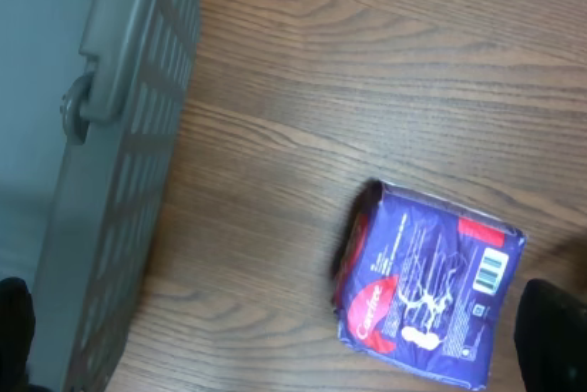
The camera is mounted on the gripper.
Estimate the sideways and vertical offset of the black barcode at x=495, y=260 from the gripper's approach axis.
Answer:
Right: 0.17 m, down: 0.16 m
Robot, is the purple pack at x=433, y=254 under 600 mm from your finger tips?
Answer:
Yes
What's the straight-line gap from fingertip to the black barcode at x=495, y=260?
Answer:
0.31 m
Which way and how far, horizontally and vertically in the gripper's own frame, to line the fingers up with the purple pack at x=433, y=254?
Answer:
Right: 0.13 m, down: 0.16 m
